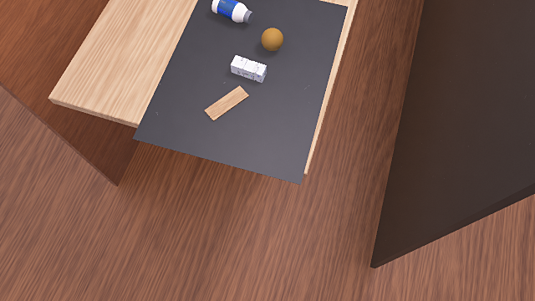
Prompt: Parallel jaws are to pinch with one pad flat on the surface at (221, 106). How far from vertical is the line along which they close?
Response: around 0 deg

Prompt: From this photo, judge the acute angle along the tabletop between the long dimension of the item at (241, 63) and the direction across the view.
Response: around 22 deg

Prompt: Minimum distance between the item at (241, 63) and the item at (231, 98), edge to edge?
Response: around 28 mm

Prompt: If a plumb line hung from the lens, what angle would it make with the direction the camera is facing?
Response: around 24 deg

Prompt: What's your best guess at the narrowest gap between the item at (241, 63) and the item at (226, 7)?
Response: around 107 mm

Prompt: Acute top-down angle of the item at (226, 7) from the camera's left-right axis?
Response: around 29 deg

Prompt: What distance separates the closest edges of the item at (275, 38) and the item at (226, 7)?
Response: around 55 mm

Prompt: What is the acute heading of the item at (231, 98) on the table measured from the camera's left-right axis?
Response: around 40 deg

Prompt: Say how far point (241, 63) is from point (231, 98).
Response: around 82 mm

